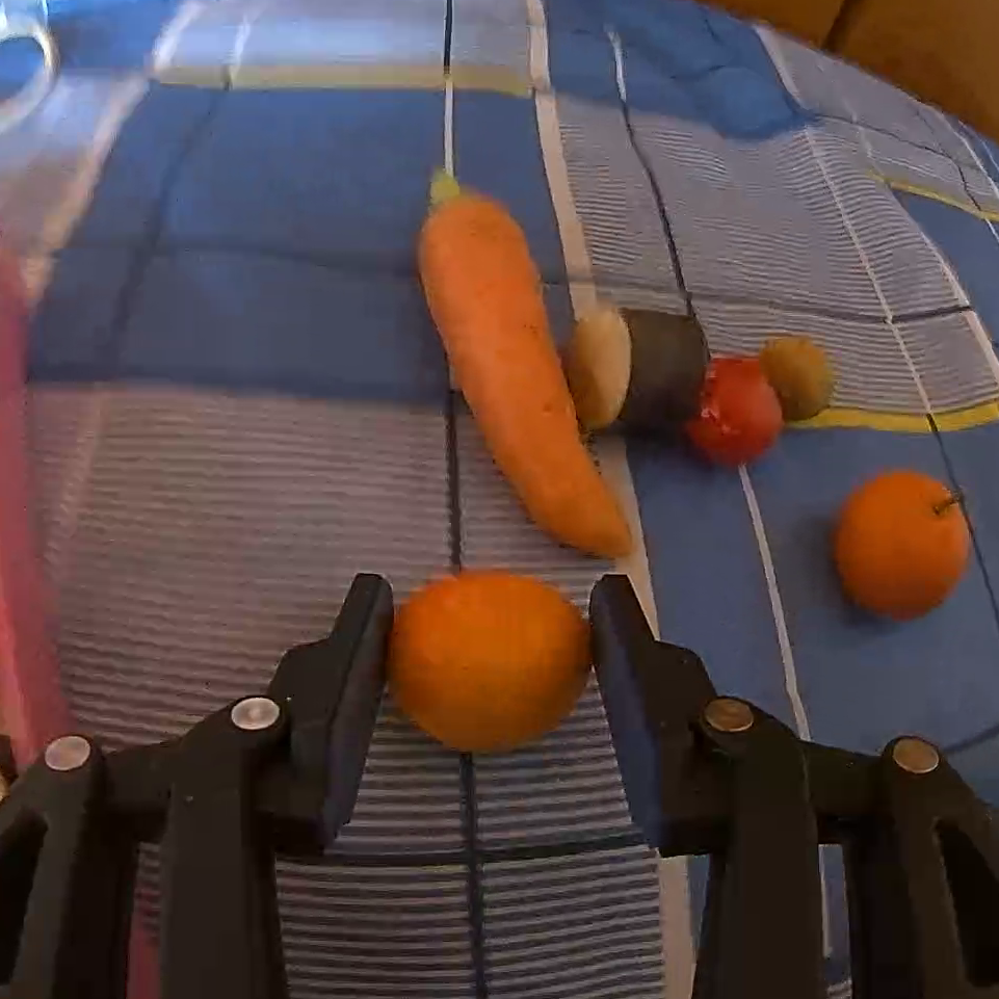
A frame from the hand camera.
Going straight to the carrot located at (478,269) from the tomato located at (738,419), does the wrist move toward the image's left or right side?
Left
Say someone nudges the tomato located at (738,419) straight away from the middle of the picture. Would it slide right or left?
Right
